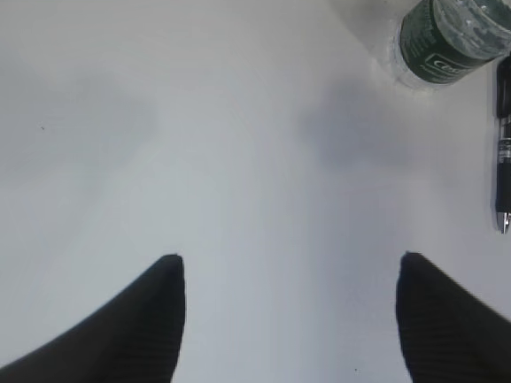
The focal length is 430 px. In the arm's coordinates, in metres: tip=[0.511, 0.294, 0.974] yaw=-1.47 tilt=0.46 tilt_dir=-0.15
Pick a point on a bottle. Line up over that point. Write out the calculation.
Bottle: at (476, 16)
Going straight down, the gripper lands at: (254, 235)
Error right in the image ~ 0.111 m
Error up in the image ~ 0.123 m
Image right, in the arm's axes = (cos(yaw), sin(yaw)) = (cos(-1.47), sin(-1.47)) = (0.101, -0.995)
Image up, in the arm's axes = (-sin(yaw), cos(yaw)) = (0.995, 0.101)
Move = error right * image right + error up * image up = 0.111 * (0.101, -0.995) + 0.123 * (0.995, 0.101) = (0.134, -0.098) m
Goal = tip + move = (0.511, 0.294) + (0.134, -0.098) = (0.645, 0.196) m
Length of the move = sqrt(0.134**2 + (-0.098)**2) = 0.166 m
Lined up to begin with (within 0.02 m)? 0.166 >= 0.02, so no
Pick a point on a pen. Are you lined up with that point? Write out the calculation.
Pen: at (508, 69)
Going straight down, the gripper lands at: (254, 235)
Error right in the image ~ 0.197 m
Error up in the image ~ 0.129 m
Image right, in the arm's axes = (cos(yaw), sin(yaw)) = (cos(-1.47), sin(-1.47)) = (0.101, -0.995)
Image up, in the arm's axes = (-sin(yaw), cos(yaw)) = (0.995, 0.101)
Move = error right * image right + error up * image up = 0.197 * (0.101, -0.995) + 0.129 * (0.995, 0.101) = (0.148, -0.183) m
Goal = tip + move = (0.511, 0.294) + (0.148, -0.183) = (0.659, 0.111) m
Length of the move = sqrt(0.148**2 + (-0.183)**2) = 0.235 m
Lined up (within 0.02 m)? 0.235 >= 0.02, so no
